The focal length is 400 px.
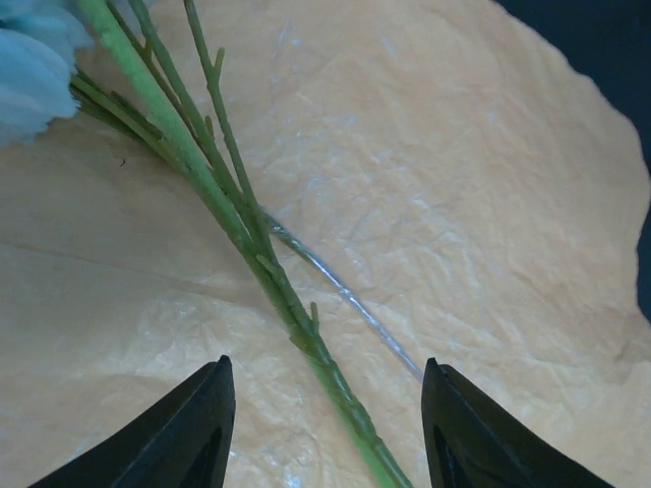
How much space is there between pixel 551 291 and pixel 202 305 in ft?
0.790

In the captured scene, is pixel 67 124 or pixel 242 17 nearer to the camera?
pixel 67 124

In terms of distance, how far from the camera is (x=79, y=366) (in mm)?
132

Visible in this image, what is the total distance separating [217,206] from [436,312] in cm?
14.0

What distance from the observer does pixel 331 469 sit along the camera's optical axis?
0.573ft

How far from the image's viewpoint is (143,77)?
123mm

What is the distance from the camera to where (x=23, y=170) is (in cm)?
13.1

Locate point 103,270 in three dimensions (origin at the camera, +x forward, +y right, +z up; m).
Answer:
(0.140, -0.079, -0.009)

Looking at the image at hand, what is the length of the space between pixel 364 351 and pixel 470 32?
0.735ft

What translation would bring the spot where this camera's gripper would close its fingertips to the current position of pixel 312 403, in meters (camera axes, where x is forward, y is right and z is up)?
(0.079, -0.007, -0.035)

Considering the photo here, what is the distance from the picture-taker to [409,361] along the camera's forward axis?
0.681 feet

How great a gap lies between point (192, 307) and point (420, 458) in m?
0.141

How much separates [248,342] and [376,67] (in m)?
0.161

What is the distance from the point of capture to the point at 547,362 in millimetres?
262

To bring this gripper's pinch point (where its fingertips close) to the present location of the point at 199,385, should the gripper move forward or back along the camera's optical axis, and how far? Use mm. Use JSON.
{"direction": "back", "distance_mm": 18}

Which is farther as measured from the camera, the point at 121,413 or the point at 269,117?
the point at 269,117

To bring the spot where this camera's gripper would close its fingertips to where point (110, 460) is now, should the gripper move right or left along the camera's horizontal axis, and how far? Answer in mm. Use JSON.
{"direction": "left", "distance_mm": 30}

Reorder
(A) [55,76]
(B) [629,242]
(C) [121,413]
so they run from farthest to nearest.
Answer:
(B) [629,242]
(C) [121,413]
(A) [55,76]

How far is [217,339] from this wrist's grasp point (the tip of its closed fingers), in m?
0.076

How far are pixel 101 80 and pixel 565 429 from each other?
1.064 ft

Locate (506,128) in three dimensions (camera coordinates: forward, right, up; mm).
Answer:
(275, 124, 82)

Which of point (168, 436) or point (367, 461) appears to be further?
point (367, 461)

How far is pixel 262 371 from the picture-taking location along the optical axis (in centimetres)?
16.5

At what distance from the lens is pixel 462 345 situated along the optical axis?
228mm

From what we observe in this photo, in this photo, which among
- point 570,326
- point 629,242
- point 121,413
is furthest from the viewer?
point 629,242

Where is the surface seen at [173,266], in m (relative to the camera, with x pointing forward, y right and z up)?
(0.152, -0.059, -0.008)

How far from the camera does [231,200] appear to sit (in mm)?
138
